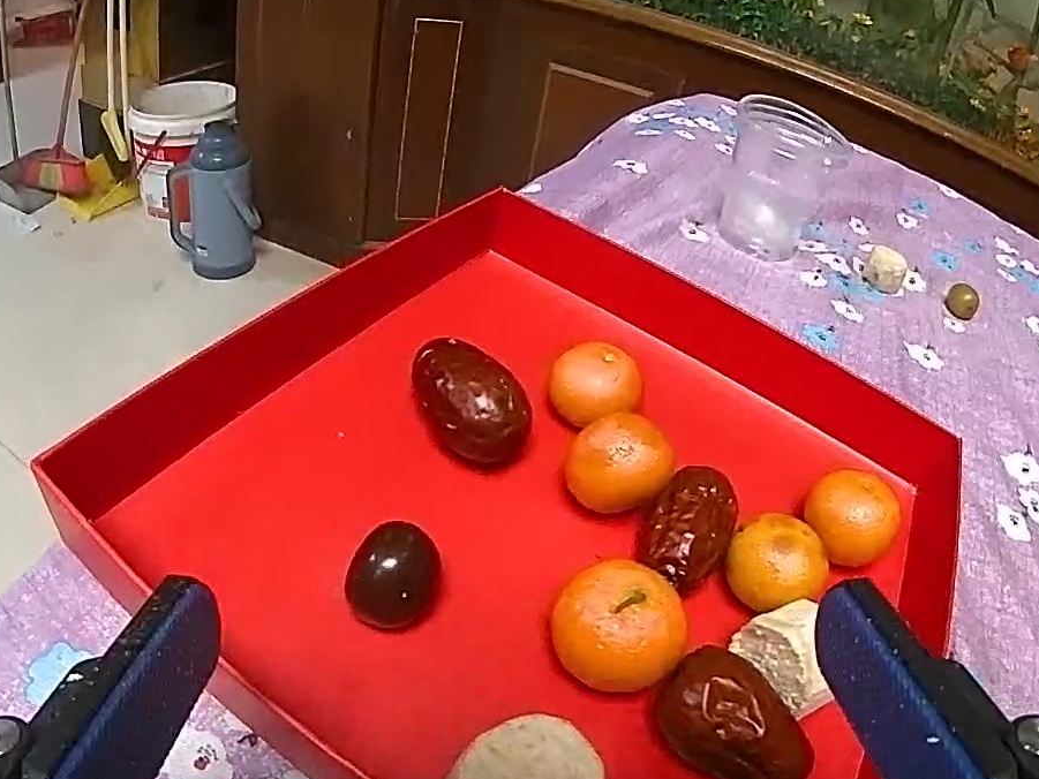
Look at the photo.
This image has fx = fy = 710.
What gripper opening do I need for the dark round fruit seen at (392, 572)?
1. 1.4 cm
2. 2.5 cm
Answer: 2
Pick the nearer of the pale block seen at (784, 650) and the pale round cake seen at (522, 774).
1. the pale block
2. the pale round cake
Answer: 2
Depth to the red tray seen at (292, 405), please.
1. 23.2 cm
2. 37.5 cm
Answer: 1
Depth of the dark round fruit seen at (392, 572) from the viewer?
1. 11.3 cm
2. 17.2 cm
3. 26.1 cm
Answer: 2
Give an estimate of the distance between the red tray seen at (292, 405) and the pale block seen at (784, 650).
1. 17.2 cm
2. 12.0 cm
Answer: 1
